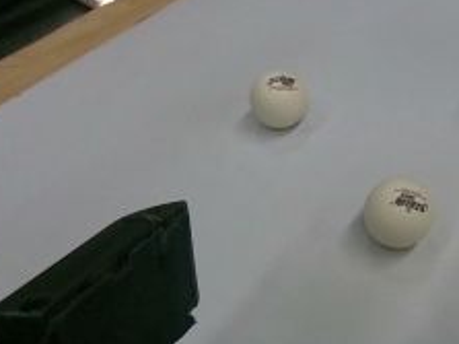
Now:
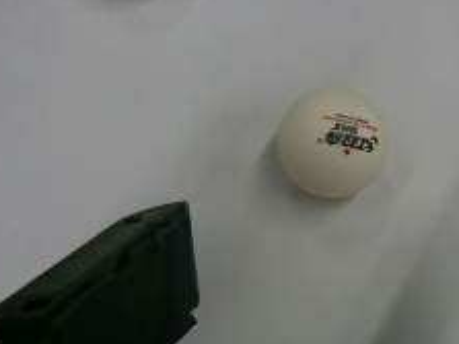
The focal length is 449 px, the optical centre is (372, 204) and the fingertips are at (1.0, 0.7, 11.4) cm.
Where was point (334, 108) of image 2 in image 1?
[401, 185]
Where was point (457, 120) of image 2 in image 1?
out of view
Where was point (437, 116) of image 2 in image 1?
out of view
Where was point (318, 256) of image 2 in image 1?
[386, 288]
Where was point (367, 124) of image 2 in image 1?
[421, 196]
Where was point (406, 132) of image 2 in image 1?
[447, 211]
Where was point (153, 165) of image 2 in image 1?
[279, 234]
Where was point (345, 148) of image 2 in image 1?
[407, 208]
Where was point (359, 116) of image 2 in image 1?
[416, 191]
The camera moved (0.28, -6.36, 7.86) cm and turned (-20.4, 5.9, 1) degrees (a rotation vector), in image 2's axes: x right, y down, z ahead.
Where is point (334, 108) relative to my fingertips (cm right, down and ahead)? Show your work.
Match in image 1: (401, 185)
Lens distortion: small
Without the rotation = (401, 185) rotated by (20.4, -5.9, -1) degrees = (353, 15)
Shift in y = 15 - 108 = -93 px
Pixels from centre = 15 - 204 = -189 px
Depth = (focal length * move down - pixels from centre * move ahead) / shift = (449 * (-6.36) - (-189) * 7.86) / (-93) = (-2855.64 - (-1485.54)) / (-93) = -1370.1 / (-93) = 14.7 cm
Right of the camera = (x - centre x) * depth / focal length = (334 - 372) * 14.7 / 449 = -1.2 cm
Down from the camera = (y - centre y) * depth / focal length = (108 - 204) * 14.7 / 449 = -3.1 cm
Offset = (right, down, depth) - fingertips = (-1.2, -3.1, 14.7) - (1.0, 0.7, 11.4) = (-2.2, -3.8, 3.3) cm
Would the fingertips close on that exact spot? no
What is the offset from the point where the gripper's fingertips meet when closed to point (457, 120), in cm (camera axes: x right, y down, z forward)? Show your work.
Match in image 1: out of view, so can't triangulate
Depth by eye ≈ 19.5 cm
Right of the camera = (x - centre x) * depth / focal length = (457 - 372) * 19.5 / 449 = 3.7 cm
Down from the camera = (y - centre y) * depth / focal length = (120 - 204) * 19.5 / 449 = -3.6 cm
Offset = (right, down, depth) - fingertips = (3.7, -3.6, 19.5) - (1.0, 0.7, 11.4) = (2.7, -4.3, 8.1) cm
Would the fingertips close on that exact spot? no
